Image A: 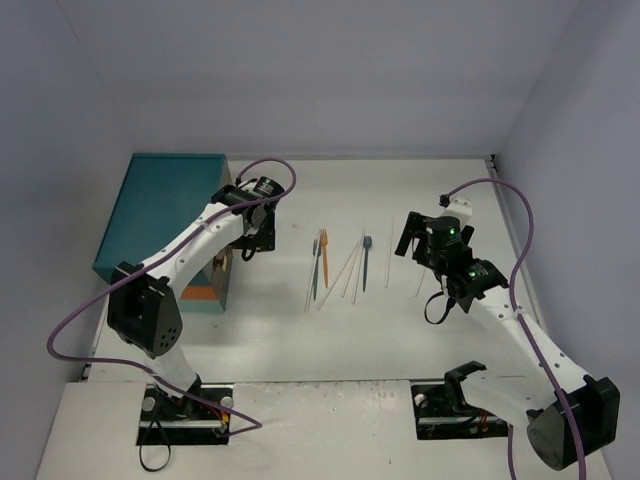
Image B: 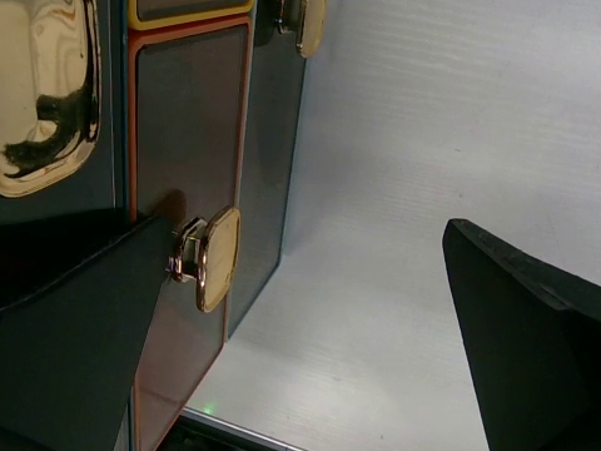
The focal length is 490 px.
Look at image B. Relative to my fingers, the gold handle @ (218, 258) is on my left.
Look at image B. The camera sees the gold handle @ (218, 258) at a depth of 7.0 in.
